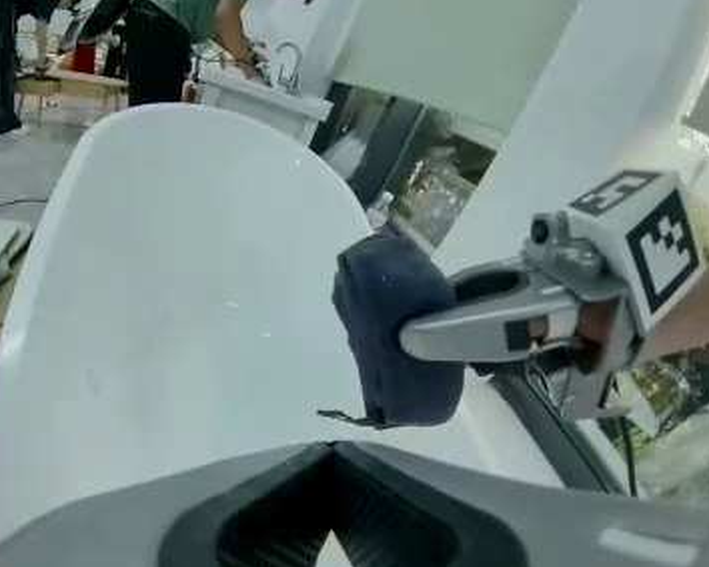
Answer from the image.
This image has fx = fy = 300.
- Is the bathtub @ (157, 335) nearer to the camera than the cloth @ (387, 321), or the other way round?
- the cloth
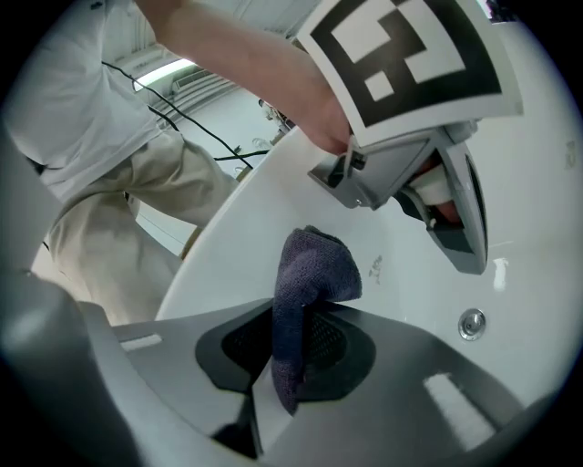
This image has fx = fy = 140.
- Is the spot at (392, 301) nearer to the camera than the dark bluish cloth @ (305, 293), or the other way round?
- the dark bluish cloth @ (305, 293)
